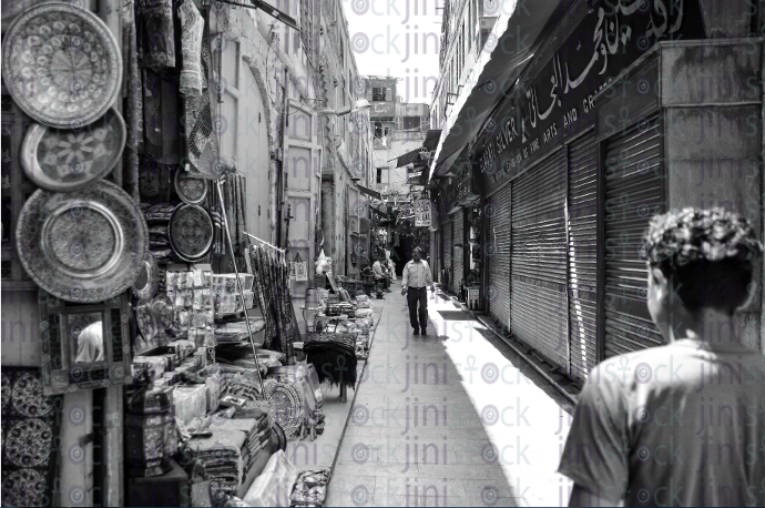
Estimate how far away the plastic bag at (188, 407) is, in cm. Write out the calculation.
Endpoints: (186, 385), (186, 425)
True size: about 28.7 cm
Apparent size = 425 - 385 = 40 px
Focal length: about 600 px
Distance from the camera = focal length * true size / apparent size = 600 * 28.7 / 40 = 430.5 cm
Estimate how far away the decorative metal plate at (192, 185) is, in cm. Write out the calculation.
Endpoints: (187, 171), (187, 204)
True size: about 27.1 cm
Apparent size = 204 - 171 = 33 px
Distance from the camera = focal length * true size / apparent size = 600 * 27.1 / 33 = 492.7 cm
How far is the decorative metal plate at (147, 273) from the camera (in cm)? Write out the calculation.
Endpoints: (155, 256), (136, 298)
True size: about 34.0 cm
Apparent size = sqrt((155 - 136)^2 + (298 - 256)^2) = 46 px
Distance from the camera = focal length * true size / apparent size = 600 * 34.0 / 46 = 443.5 cm
